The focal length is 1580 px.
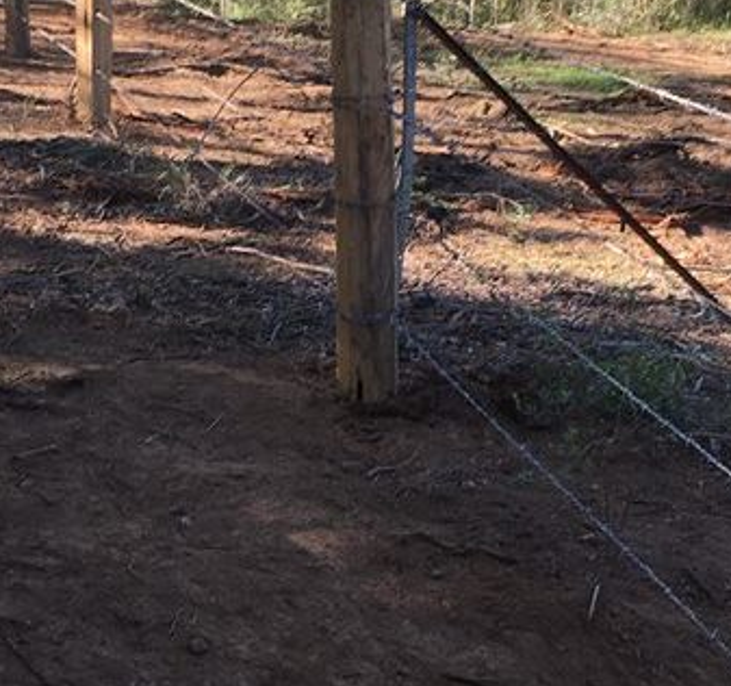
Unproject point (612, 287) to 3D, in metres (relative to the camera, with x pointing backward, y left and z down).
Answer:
(-7.64, -1.16, -0.26)

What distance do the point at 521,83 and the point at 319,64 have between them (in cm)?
210

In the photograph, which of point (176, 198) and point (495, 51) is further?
point (495, 51)

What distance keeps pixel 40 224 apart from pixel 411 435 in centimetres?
353

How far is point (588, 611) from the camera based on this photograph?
4.42 meters

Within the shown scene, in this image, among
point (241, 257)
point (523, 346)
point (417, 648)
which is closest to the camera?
point (417, 648)

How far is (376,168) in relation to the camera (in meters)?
5.21

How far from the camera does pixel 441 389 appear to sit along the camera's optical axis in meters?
5.72

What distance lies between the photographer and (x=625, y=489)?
17.0 feet

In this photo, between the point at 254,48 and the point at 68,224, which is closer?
the point at 68,224

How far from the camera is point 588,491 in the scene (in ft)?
16.9

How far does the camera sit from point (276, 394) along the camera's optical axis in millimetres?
5642

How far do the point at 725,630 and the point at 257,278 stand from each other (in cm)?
330

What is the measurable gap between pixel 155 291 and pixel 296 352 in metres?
1.04

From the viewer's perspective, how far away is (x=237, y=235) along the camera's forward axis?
813 centimetres

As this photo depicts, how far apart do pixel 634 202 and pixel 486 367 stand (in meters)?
4.42

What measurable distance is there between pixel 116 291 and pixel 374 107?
2.11 meters

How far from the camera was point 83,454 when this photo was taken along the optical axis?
507 cm

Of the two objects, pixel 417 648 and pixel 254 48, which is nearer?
pixel 417 648

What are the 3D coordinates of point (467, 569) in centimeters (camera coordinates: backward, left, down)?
(-460, -29, 65)

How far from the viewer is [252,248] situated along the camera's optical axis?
7.85 meters

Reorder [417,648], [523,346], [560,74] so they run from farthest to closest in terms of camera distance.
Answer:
1. [560,74]
2. [523,346]
3. [417,648]

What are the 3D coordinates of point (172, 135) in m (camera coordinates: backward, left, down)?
(-11.15, 1.37, -1.48)
